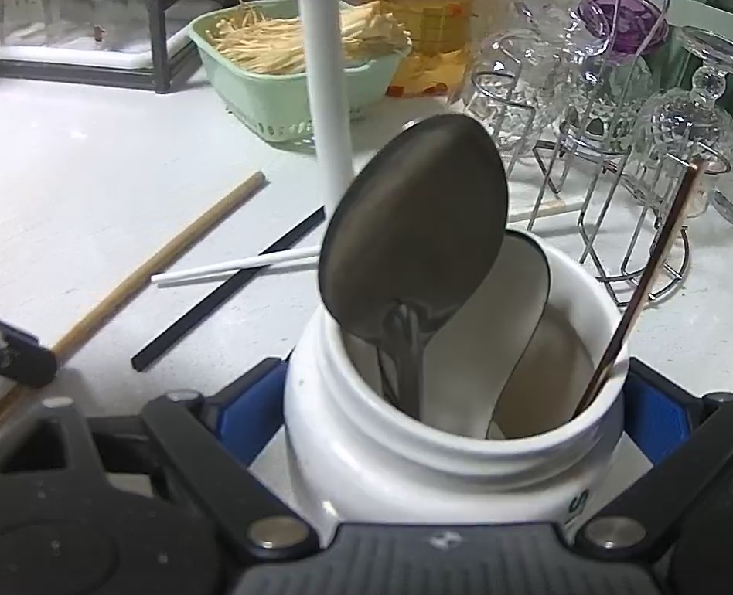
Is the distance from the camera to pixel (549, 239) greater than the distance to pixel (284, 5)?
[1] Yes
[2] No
[2]
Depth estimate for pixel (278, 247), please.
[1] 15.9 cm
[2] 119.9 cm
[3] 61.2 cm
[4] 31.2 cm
[4]
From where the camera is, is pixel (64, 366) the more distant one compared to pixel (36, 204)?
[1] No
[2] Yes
[1]
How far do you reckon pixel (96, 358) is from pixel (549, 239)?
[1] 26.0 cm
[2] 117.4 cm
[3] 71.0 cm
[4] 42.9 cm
[1]
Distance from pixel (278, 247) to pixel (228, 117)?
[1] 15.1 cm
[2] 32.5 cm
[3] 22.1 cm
[1]
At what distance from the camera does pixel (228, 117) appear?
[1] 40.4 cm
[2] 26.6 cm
[1]
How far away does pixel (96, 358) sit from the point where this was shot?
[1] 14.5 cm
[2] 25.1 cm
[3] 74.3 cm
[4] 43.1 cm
[2]
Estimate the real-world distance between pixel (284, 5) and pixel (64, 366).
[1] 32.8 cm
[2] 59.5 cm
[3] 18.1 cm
[1]
